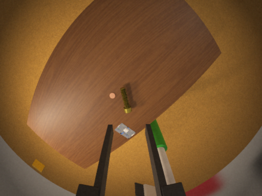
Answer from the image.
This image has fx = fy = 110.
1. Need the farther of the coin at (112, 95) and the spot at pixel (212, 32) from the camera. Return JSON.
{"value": "spot at pixel (212, 32)"}
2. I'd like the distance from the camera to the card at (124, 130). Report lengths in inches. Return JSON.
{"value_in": 18.8}
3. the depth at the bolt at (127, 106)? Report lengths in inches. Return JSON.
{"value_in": 16.0}
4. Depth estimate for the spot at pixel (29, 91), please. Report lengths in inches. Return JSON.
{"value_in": 41.1}
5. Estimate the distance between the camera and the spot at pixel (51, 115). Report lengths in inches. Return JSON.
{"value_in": 17.4}
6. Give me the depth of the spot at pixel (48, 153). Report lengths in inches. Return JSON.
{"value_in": 59.7}
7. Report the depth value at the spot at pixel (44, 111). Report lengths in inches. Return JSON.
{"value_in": 17.1}
